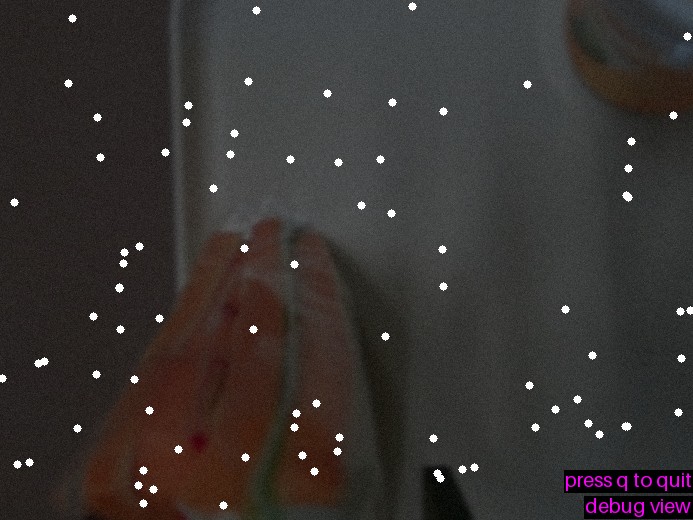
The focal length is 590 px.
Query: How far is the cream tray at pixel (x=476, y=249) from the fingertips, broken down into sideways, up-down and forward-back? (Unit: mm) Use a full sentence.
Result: Seen from the gripper's frame, the fingertips reach the cream tray at pixel (x=476, y=249) by moving 55 millimetres to the right, 59 millimetres up and 34 millimetres forward.
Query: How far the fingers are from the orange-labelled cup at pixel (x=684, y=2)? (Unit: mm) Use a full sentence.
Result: Right now, the orange-labelled cup at pixel (x=684, y=2) is 132 millimetres from the gripper tips.
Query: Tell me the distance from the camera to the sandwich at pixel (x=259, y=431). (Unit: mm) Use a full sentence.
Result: Relative to the camera, the sandwich at pixel (x=259, y=431) sits at a depth of 113 millimetres.
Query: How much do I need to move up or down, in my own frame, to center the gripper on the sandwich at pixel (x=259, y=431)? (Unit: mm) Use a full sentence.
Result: The vertical component of the sandwich at pixel (x=259, y=431)'s offset from the gripper axis, in the wrist image, is 30 millimetres up.
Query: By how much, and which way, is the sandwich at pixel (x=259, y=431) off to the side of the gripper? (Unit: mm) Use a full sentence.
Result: Laterally, the sandwich at pixel (x=259, y=431) lies away from the gripper tips by 3 millimetres to the left.
